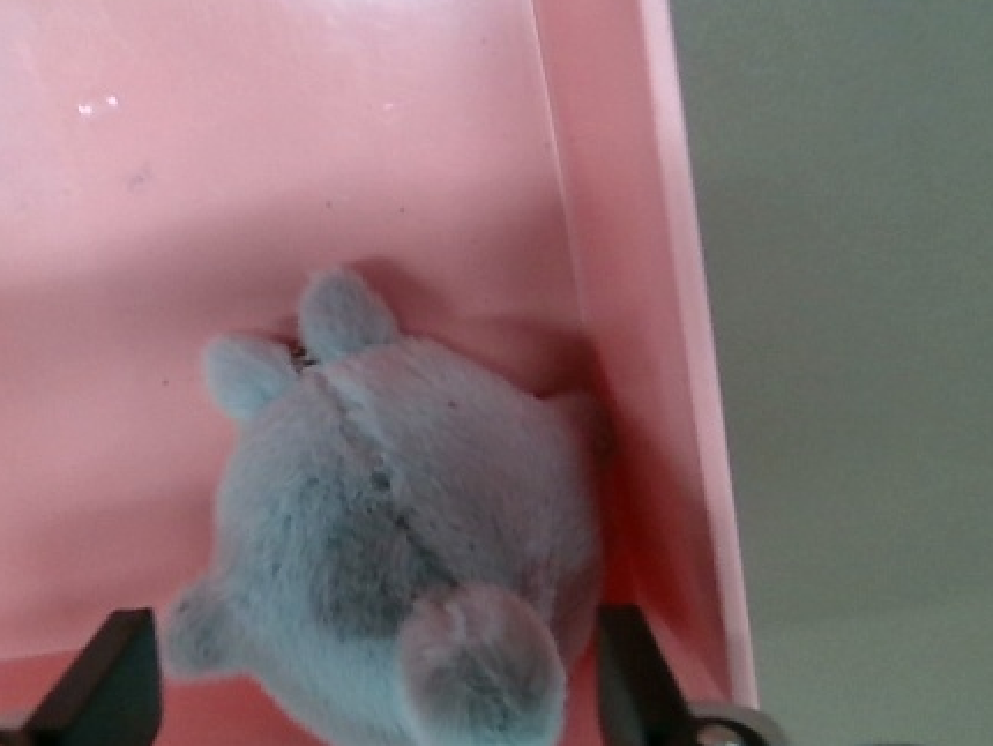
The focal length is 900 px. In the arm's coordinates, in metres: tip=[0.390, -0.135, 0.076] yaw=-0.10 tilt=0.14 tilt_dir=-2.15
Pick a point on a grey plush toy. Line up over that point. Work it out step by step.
Grey plush toy: pixel (400, 583)
Going straight down, the gripper lands at: (378, 622)
Offset right in the picture ≈ 0.004 m
Offset up in the picture ≈ 0.007 m
Picture right, in the arm's axes = (cos(yaw), sin(yaw)) = (cos(-0.10), sin(-0.10)) = (0.995, -0.100)
Picture up, in the arm's axes = (-sin(yaw), cos(yaw)) = (0.100, 0.995)
Move = offset right * picture right + offset up * picture up = 0.004 * (0.995, -0.100) + 0.007 * (0.100, 0.995) = (0.005, 0.007) m
Goal = tip + move = (0.390, -0.135) + (0.005, 0.007) = (0.395, -0.128) m
Length of the move = sqrt(0.005^2 + 0.007^2) = 0.009 m
Already lined up (within 0.02 m)? 0.009 < 0.02, so yes
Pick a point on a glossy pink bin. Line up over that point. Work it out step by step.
Glossy pink bin: pixel (84, 51)
Going straight down, the gripper lands at: (378, 622)
Offset right in the picture ≈ -0.078 m
Offset up in the picture ≈ 0.109 m
Picture right, in the arm's axes = (cos(yaw), sin(yaw)) = (cos(-0.10), sin(-0.10)) = (0.995, -0.100)
Picture up, in the arm's axes = (-sin(yaw), cos(yaw)) = (0.100, 0.995)
Move = offset right * picture right + offset up * picture up = -0.078 * (0.995, -0.100) + 0.109 * (0.100, 0.995) = (-0.067, 0.116) m
Goal = tip + move = (0.390, -0.135) + (-0.067, 0.116) = (0.323, -0.019) m
Length of the move = sqrt((-0.067)^2 + 0.116^2) = 0.134 m
Already lined up (within 0.02 m)? 0.134 >= 0.02, so no
